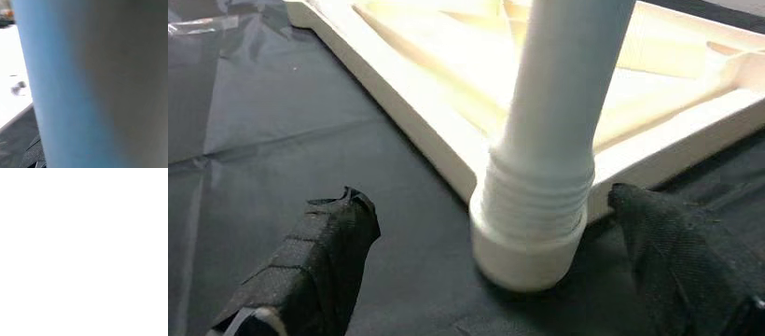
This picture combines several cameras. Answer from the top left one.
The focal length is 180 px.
The spot at pixel (x=148, y=29) is at a depth of thirty-six millimetres.
Looking through the camera, the spot at pixel (x=109, y=47) is about thirty-eight millimetres away.
From the viewpoint of this photo, the leg seen at (x=121, y=86) is forty millimetres away.
The camera depth at the spot at pixel (x=79, y=6) is thirty-seven millimetres.
The picture puts the spot at pixel (x=60, y=65) at a depth of forty-three millimetres.
In this image, the depth of the spot at pixel (x=97, y=93) is roughly forty-two millimetres.
Taking depth into account, the leg seen at (x=121, y=86) and the spot at pixel (x=109, y=47) are nine millimetres apart.
The picture puts the spot at pixel (x=51, y=128) at a depth of fifty-three millimetres.
